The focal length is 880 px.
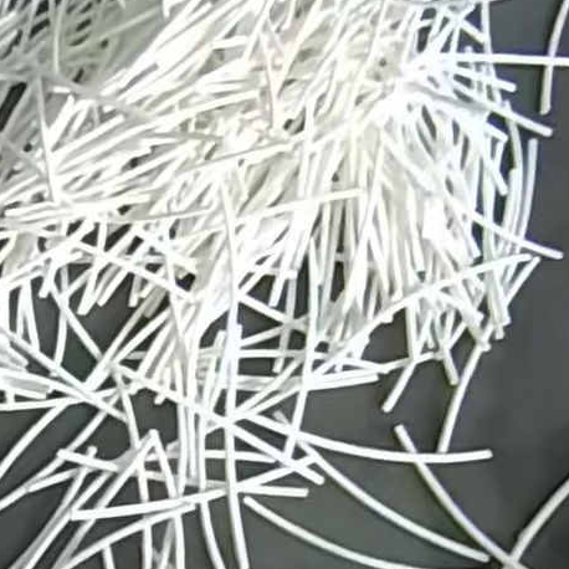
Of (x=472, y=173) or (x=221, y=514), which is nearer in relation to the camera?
(x=221, y=514)

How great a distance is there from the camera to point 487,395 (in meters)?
0.477

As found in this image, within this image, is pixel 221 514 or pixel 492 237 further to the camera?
pixel 492 237

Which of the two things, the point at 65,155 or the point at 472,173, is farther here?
the point at 472,173

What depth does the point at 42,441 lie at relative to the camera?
0.456 m

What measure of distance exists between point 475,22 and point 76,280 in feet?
0.952

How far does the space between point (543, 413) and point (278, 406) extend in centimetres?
14.1

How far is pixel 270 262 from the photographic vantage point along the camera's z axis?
0.481m

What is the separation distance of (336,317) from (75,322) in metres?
0.143

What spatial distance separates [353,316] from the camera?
473 mm

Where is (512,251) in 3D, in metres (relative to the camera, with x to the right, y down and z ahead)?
(0.127, -0.018, 0.507)

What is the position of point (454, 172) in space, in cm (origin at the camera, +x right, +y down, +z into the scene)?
(9.6, -6.4, 51.7)

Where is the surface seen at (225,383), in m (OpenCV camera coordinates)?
(-0.032, 0.054, 0.471)

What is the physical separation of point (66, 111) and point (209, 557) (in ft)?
0.826

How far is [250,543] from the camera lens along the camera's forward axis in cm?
44.0

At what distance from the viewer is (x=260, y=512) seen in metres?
0.446

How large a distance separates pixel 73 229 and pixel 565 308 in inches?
10.86

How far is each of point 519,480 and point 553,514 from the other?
0.075 ft

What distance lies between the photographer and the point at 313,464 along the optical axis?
45.4 cm

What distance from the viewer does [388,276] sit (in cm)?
48.6

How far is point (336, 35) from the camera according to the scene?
50.7 cm
